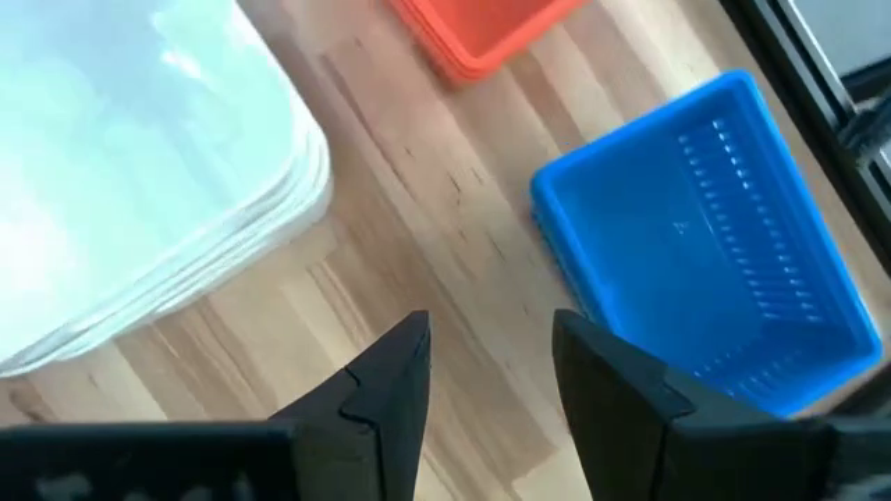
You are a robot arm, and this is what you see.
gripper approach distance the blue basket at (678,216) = 16.4 centimeters
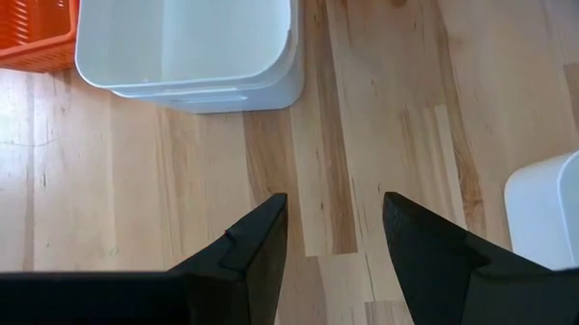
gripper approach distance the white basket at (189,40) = 22.7 centimeters
